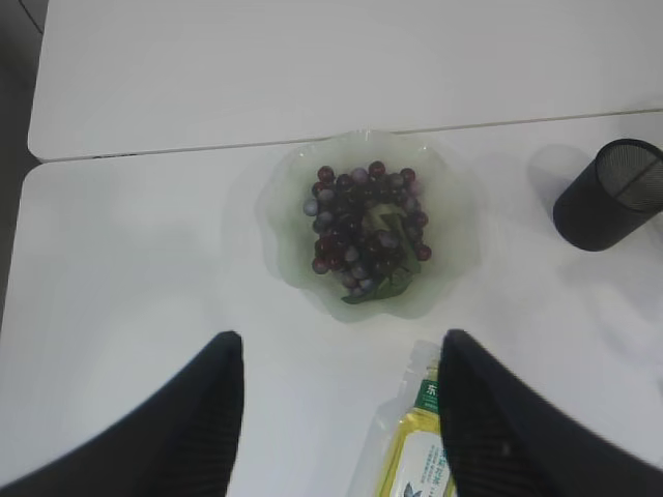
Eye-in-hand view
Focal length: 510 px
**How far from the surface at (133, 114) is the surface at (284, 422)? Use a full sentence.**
The distance separating the surface at (284, 422) and the surface at (133, 114) is roughly 42.0 cm.

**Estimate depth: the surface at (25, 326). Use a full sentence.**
From where the picture was taken, the surface at (25, 326) is about 53.9 cm away.

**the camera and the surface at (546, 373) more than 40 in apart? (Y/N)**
N

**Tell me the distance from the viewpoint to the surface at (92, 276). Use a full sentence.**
Looking through the camera, the surface at (92, 276) is about 56.1 cm away.

